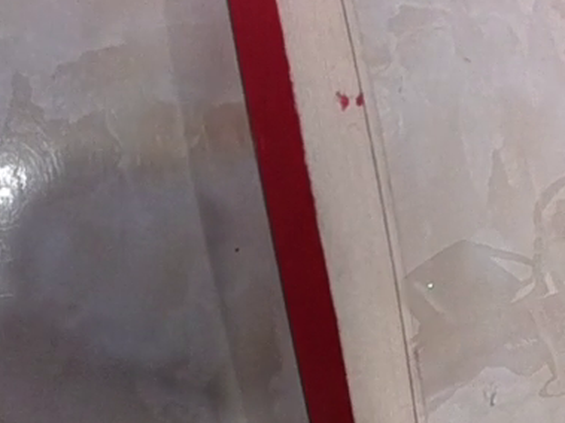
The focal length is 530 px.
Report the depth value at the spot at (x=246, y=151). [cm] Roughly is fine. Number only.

10

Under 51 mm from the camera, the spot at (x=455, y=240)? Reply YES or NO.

NO

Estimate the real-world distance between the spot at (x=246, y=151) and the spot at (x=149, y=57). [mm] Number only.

26

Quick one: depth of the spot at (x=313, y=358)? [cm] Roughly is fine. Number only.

10

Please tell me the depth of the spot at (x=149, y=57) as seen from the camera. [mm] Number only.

94

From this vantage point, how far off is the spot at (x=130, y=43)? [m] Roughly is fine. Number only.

0.09

